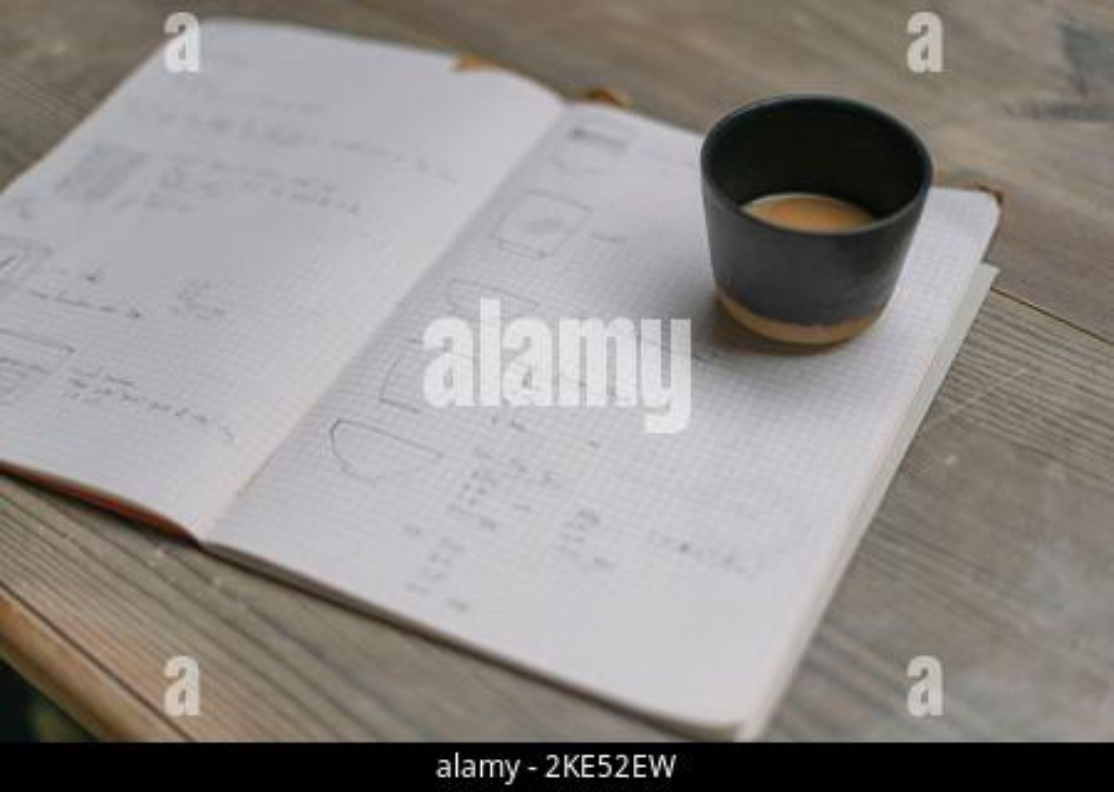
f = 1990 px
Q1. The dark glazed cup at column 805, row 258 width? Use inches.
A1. 3.0

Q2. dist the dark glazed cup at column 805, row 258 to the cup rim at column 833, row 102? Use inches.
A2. 2.5

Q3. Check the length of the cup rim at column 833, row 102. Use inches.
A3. 2.8

